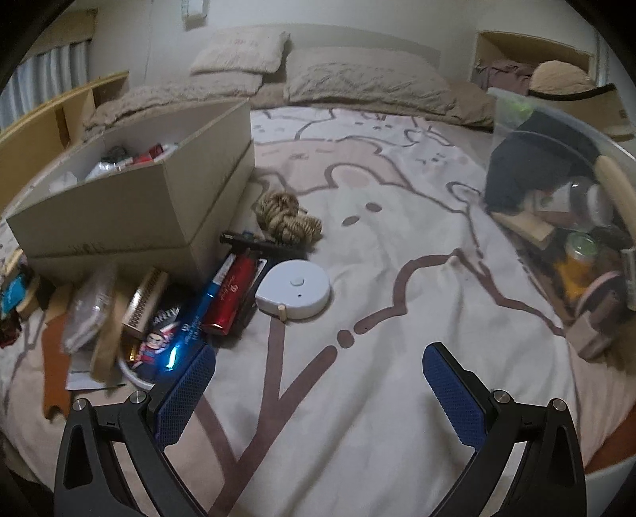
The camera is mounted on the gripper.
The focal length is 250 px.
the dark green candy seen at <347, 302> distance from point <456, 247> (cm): not in this picture
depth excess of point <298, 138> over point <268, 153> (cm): 6.3
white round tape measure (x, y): <294, 288>
